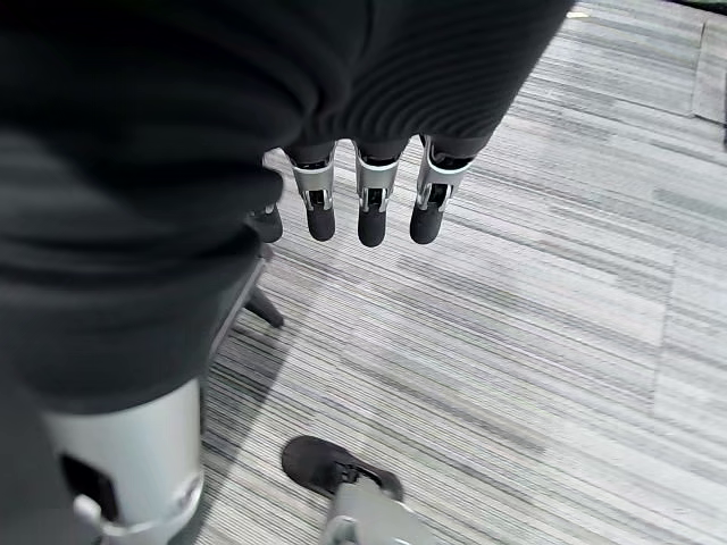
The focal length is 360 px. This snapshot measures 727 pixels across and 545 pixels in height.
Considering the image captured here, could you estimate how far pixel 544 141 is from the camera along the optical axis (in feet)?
2.31

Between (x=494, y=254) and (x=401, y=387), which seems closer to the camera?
(x=401, y=387)

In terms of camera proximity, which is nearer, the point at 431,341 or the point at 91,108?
the point at 91,108

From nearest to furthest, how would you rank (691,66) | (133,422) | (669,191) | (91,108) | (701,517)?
(91,108) < (133,422) < (701,517) < (669,191) < (691,66)

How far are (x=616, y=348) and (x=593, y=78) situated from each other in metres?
0.56

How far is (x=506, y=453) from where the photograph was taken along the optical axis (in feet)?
1.74

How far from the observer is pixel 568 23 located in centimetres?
79.7

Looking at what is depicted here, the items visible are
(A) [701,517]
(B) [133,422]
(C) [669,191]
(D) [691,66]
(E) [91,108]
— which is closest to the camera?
(E) [91,108]

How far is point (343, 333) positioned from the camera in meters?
0.61

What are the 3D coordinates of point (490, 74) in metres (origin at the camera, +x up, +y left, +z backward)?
(0.042, -0.028, -0.070)

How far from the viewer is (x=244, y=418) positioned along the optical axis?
58.2 centimetres

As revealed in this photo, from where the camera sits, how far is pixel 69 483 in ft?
0.24

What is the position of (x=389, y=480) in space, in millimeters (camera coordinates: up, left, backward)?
(-275, -62, -520)

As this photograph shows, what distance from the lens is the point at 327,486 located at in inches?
20.14

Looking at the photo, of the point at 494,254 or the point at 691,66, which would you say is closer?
the point at 494,254

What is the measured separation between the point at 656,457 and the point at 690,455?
0.05 meters

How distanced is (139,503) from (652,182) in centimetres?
86.7

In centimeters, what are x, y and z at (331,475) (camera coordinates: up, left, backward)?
(-26.0, 2.1, -50.7)

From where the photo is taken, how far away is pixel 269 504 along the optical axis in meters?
0.54

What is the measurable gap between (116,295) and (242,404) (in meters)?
0.58

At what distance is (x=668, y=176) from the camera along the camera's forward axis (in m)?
0.65

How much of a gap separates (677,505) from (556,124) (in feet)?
2.19

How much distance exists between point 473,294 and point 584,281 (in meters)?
0.18
